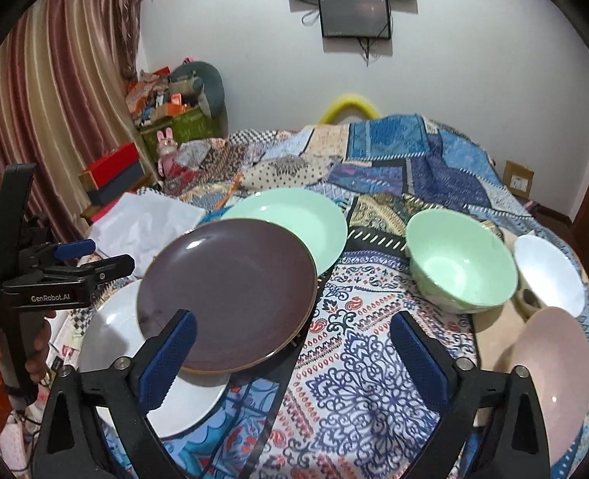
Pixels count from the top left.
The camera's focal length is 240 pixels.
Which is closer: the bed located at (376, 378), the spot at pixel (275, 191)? Pretty sure it's the bed located at (376, 378).
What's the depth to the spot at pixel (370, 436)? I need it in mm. The depth is 126 mm.
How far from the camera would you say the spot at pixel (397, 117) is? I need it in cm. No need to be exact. Approximately 65 cm.
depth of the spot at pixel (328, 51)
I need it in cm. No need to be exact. Roughly 109 cm.
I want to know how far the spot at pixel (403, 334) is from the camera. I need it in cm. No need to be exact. Somewhere near 10 cm.
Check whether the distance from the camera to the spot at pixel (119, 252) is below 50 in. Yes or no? Yes
